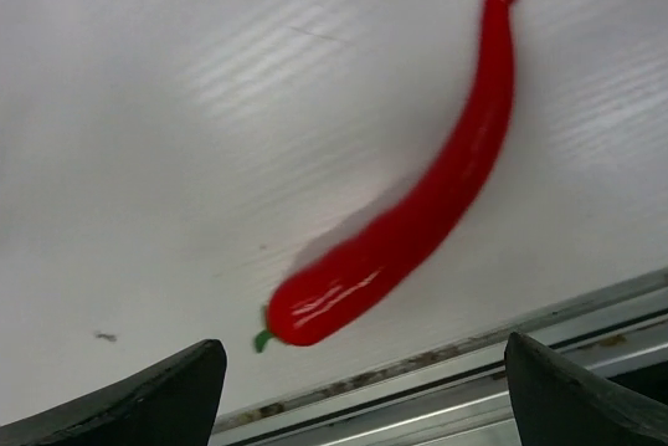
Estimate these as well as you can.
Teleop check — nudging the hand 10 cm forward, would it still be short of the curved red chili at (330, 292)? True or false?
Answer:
false
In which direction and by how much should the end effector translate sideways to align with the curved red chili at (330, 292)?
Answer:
1.5 cm left
